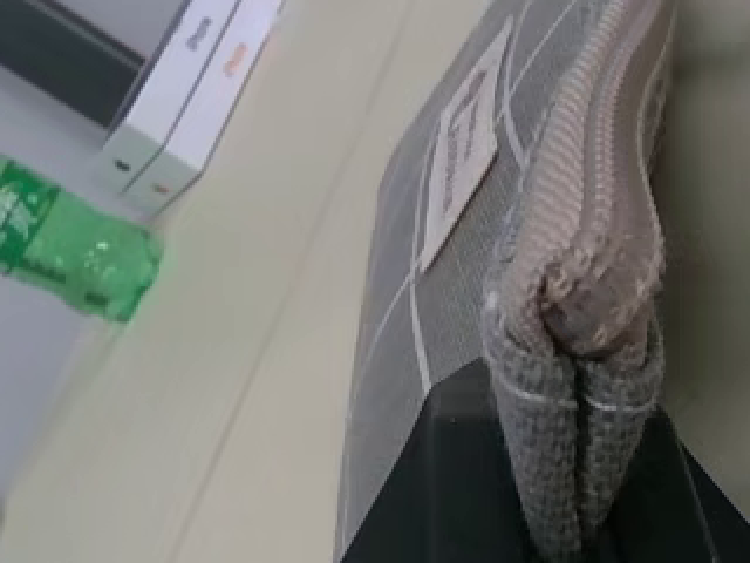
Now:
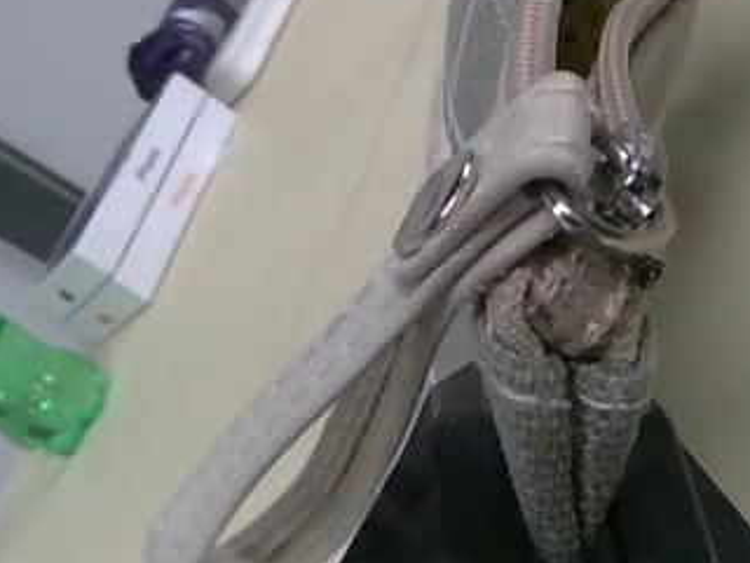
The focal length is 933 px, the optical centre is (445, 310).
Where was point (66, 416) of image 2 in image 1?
[120, 283]
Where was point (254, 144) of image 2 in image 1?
[305, 11]
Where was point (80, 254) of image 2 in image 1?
[132, 125]
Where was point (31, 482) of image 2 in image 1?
[93, 346]
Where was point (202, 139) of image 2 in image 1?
[255, 6]
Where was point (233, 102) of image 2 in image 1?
out of view
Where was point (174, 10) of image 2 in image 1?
out of view
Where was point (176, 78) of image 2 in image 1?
out of view
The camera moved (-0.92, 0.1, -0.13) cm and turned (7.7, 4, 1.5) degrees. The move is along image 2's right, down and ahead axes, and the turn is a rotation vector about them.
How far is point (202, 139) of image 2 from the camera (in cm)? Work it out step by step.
In image 1: (255, 6)
Lens distortion: small
Without the rotation = (255, 6) rotated by (-7.7, -4, -1.5) degrees = (187, 142)
Parallax in x = 187 - 202 = -15 px
Pixels from centre = 187 - 445 = -258 px
Depth = (focal length * move right - pixels from centre * move ahead) / parallax = (933 * (-0.92) - (-258) * (-0.13)) / (-15) = (-858.36 - 33.54) / (-15) = -891.9 / (-15) = 59.5 cm
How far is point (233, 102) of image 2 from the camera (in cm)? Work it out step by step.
In image 1: out of view, so can't triangulate
Depth by eye ~ 66.3 cm
